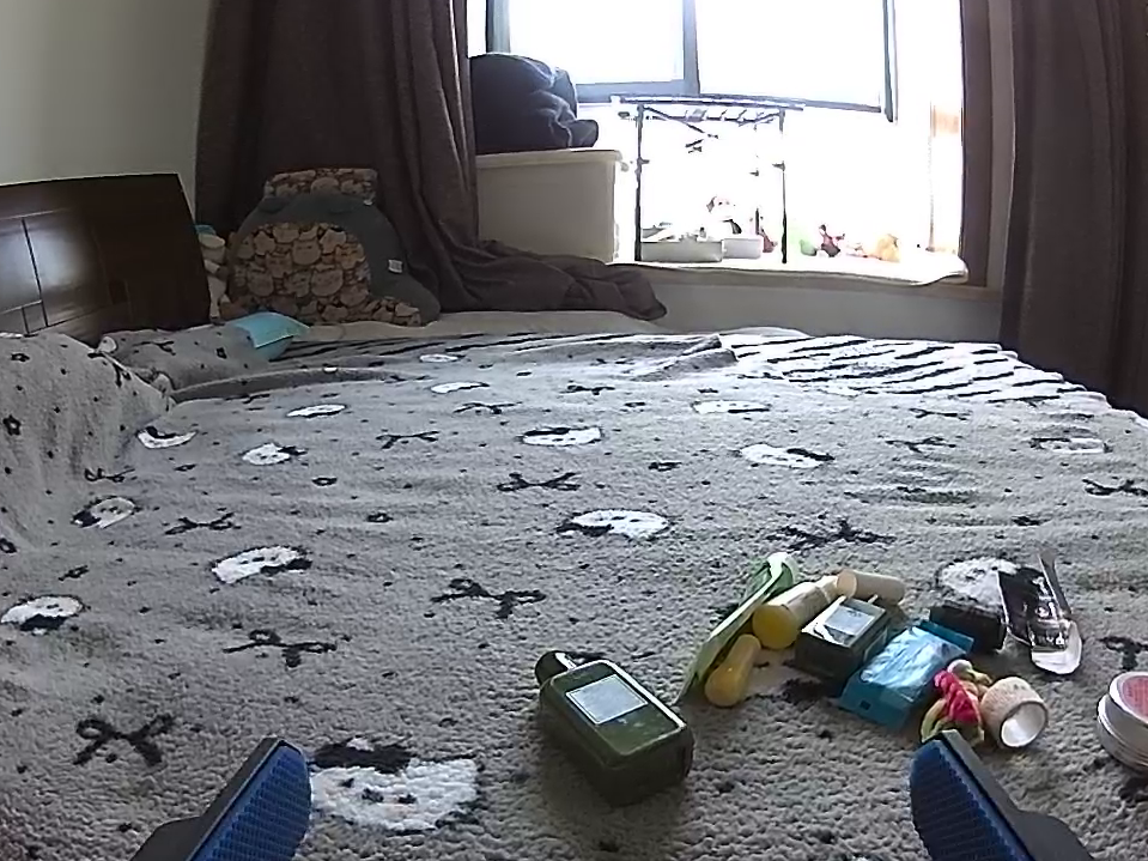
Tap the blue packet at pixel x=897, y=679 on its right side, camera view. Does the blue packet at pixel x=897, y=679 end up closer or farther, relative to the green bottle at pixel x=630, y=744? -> closer
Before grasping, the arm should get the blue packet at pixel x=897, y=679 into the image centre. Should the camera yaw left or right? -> right
